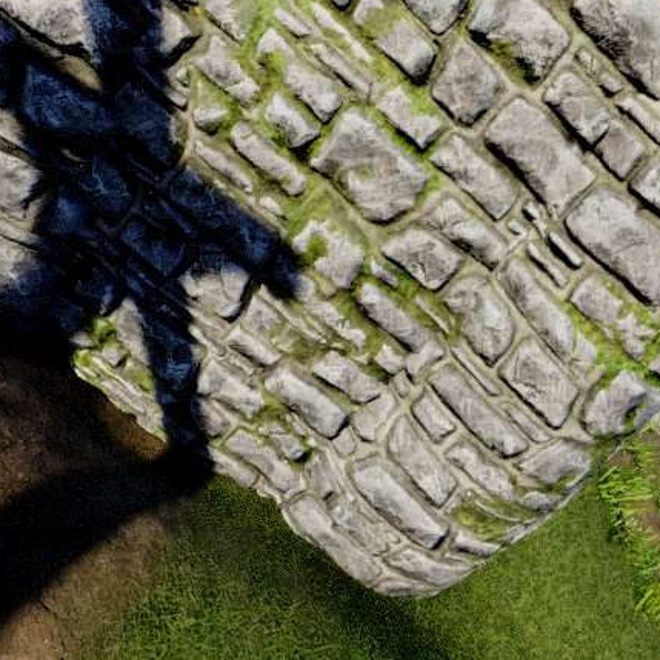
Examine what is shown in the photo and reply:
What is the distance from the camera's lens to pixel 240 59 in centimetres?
311

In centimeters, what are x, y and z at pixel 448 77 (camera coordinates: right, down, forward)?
(69, -144, 287)

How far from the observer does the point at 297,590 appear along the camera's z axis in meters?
3.42

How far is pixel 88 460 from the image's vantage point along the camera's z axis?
3.51 metres

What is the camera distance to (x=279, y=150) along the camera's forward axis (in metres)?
3.22

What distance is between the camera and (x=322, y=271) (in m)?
3.36

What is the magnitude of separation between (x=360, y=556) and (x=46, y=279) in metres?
3.21

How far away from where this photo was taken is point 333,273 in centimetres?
334

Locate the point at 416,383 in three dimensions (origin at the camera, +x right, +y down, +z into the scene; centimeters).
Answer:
(61, 38, 340)

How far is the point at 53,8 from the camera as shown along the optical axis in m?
3.04

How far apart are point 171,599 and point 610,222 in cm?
332

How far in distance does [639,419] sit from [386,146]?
244cm

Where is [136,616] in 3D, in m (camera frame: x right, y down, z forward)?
(-1.04, 1.56, 2.67)

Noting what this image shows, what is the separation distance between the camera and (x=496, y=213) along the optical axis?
3037 millimetres

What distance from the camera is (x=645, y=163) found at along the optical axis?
2665 mm

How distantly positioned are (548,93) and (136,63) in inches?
97.8

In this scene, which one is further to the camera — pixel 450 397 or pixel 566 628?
pixel 566 628

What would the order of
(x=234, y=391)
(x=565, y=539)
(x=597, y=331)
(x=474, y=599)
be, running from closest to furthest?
(x=597, y=331), (x=234, y=391), (x=474, y=599), (x=565, y=539)

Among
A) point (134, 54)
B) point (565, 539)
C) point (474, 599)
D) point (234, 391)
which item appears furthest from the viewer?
point (565, 539)

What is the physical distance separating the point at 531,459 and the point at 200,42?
11.0ft

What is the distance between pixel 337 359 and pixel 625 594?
15.5 ft

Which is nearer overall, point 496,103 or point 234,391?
point 496,103

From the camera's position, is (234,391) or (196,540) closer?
(196,540)
